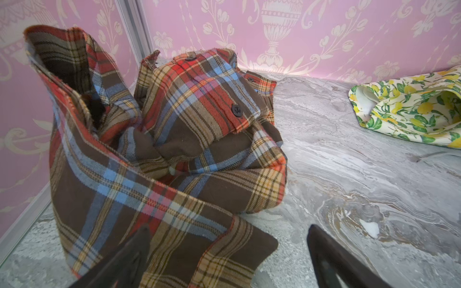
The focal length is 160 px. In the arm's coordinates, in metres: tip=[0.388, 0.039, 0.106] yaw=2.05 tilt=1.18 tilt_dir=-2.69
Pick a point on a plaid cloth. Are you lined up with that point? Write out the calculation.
Plaid cloth: at (174, 139)
Going straight down, the gripper lands at: (222, 254)
Offset right in the picture ≈ -0.048 m
Offset up in the picture ≈ 0.078 m
Picture right, in the arm's axes = (cos(yaw), sin(yaw)) = (cos(2.05), sin(2.05)) = (-0.461, 0.887)
Picture up, in the arm's axes = (-sin(yaw), cos(yaw)) = (-0.887, -0.461)
Move = offset right × picture right + offset up × picture up = -0.048 × (-0.461, 0.887) + 0.078 × (-0.887, -0.461) = (-0.047, -0.079) m
Target = tip + move = (0.388, 0.039) + (-0.047, -0.079) = (0.341, -0.040) m
Length of the move = √((-0.047)² + (-0.079)²) = 0.092 m
Lined up (within 0.02 m)? 0.092 ≥ 0.02, so no
